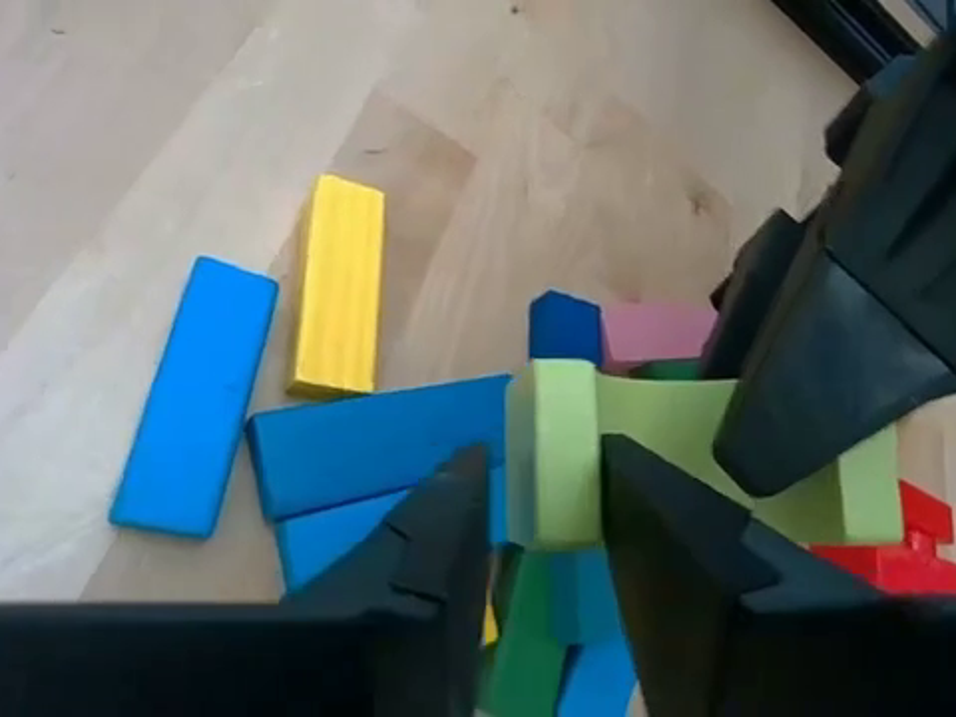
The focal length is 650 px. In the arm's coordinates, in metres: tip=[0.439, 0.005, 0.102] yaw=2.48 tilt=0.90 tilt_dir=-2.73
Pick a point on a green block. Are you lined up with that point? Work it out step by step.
Green block: at (562, 455)
Where the gripper would land if it went straight down: (535, 477)
Error right in the picture ~ -0.002 m
Error up in the picture ~ 0.001 m
Picture right, in the arm's axes = (cos(yaw), sin(yaw)) = (cos(2.48), sin(2.48)) = (-0.789, 0.614)
Picture up, in the arm's axes = (-sin(yaw), cos(yaw)) = (-0.614, -0.789)
Move = error right * picture right + error up * picture up = -0.002 * (-0.789, 0.614) + 0.001 * (-0.614, -0.789) = (0.001, -0.002) m
Target = tip + move = (0.439, 0.005) + (0.001, -0.002) = (0.440, 0.003) m
Length of the move = sqrt(0.001**2 + (-0.002)**2) = 0.002 m
Lined up (within 0.02 m)? 0.002 < 0.02, so yes
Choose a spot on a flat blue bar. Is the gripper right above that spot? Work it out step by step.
Flat blue bar: at (194, 421)
Where the gripper would land if it went straight down: (535, 477)
Error right in the picture ~ -0.046 m
Error up in the picture ~ 0.028 m
Picture right, in the arm's axes = (cos(yaw), sin(yaw)) = (cos(2.48), sin(2.48)) = (-0.789, 0.614)
Picture up, in the arm's axes = (-sin(yaw), cos(yaw)) = (-0.614, -0.789)
Move = error right * picture right + error up * picture up = -0.046 * (-0.789, 0.614) + 0.028 * (-0.614, -0.789) = (0.019, -0.050) m
Target = tip + move = (0.439, 0.005) + (0.019, -0.050) = (0.458, -0.045) m
Length of the move = sqrt(0.019**2 + (-0.050)**2) = 0.053 m
Lined up (within 0.02 m)? 0.053 >= 0.02, so no
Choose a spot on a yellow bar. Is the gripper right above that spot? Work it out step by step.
Yellow bar: at (339, 283)
Where the gripper would land if it went straight down: (535, 477)
Error right in the picture ~ -0.011 m
Error up in the picture ~ 0.078 m
Picture right, in the arm's axes = (cos(yaw), sin(yaw)) = (cos(2.48), sin(2.48)) = (-0.789, 0.614)
Picture up, in the arm's axes = (-sin(yaw), cos(yaw)) = (-0.614, -0.789)
Move = error right * picture right + error up * picture up = -0.011 * (-0.789, 0.614) + 0.078 * (-0.614, -0.789) = (-0.039, -0.068) m
Target = tip + move = (0.439, 0.005) + (-0.039, -0.068) = (0.400, -0.063) m
Length of the move = sqrt((-0.039)**2 + (-0.068)**2) = 0.078 m
Lined up (within 0.02 m)? 0.078 >= 0.02, so no
